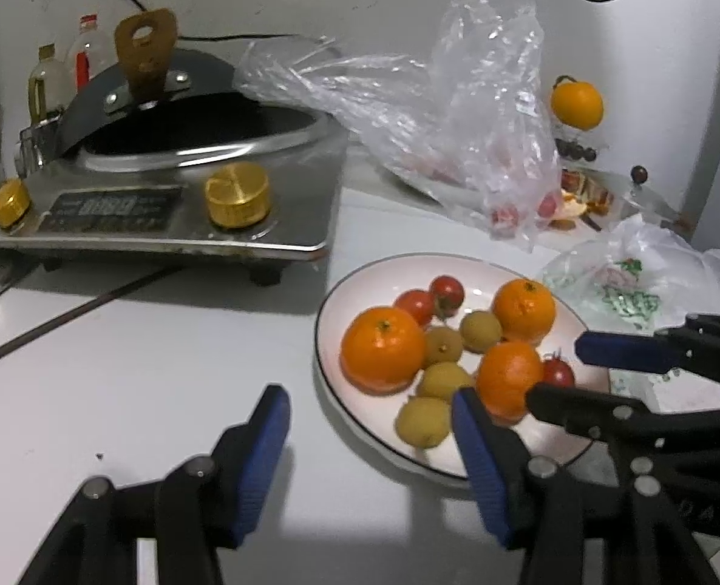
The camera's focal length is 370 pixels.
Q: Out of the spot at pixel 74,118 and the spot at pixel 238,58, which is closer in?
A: the spot at pixel 74,118
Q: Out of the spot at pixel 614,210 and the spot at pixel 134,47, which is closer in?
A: the spot at pixel 134,47
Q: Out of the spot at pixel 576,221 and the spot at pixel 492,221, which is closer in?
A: the spot at pixel 492,221
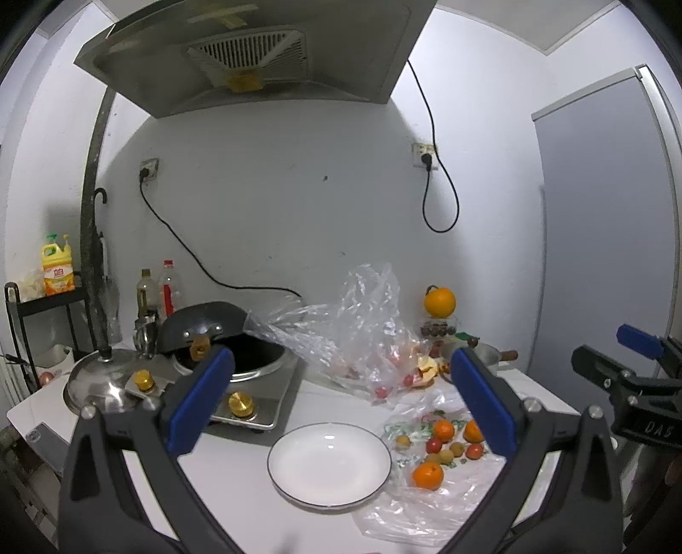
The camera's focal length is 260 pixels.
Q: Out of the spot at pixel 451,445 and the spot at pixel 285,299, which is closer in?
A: the spot at pixel 451,445
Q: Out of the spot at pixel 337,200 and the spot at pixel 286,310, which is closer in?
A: the spot at pixel 286,310
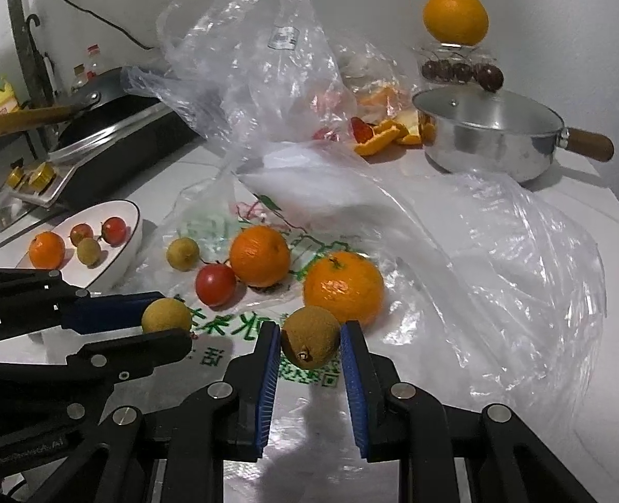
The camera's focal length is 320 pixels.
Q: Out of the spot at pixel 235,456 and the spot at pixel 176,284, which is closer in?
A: the spot at pixel 235,456
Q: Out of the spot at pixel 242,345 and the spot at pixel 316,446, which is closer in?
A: the spot at pixel 316,446
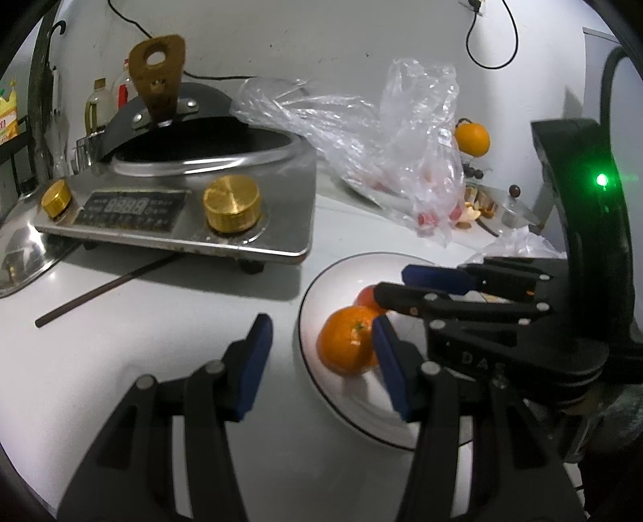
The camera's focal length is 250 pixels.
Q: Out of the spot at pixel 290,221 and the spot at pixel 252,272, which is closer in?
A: the spot at pixel 290,221
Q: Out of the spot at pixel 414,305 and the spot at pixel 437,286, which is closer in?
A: the spot at pixel 414,305
